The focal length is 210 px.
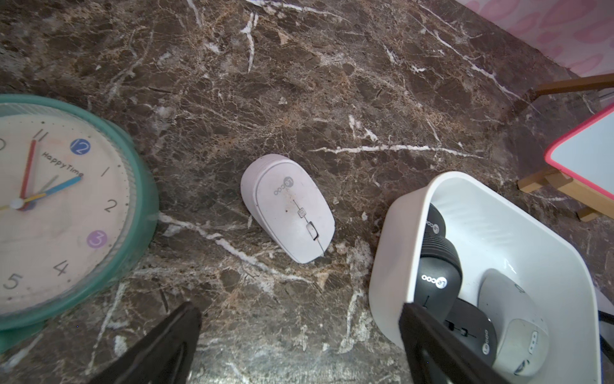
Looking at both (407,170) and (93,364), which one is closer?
(93,364)

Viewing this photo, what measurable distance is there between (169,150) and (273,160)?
9.0cm

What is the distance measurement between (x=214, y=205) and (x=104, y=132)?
0.085 meters

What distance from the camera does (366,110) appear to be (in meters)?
0.264

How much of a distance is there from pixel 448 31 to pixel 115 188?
1.607 ft

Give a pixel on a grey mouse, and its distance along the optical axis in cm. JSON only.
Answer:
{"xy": [505, 299], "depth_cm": 24.5}

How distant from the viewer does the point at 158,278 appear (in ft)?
0.540

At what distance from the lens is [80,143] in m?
0.141

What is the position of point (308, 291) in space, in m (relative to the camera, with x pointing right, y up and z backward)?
(0.008, -0.087, -0.199)

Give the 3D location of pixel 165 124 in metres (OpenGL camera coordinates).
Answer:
(-0.117, 0.055, -0.188)

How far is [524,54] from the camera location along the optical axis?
422 millimetres

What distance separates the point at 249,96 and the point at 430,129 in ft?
0.796

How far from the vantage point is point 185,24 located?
0.212 meters

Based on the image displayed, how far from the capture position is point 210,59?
213mm

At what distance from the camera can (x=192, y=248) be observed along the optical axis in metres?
0.176

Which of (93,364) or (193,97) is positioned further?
(193,97)

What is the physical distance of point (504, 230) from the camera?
9.73 inches

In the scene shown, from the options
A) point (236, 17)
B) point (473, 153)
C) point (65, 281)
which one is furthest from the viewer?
point (473, 153)
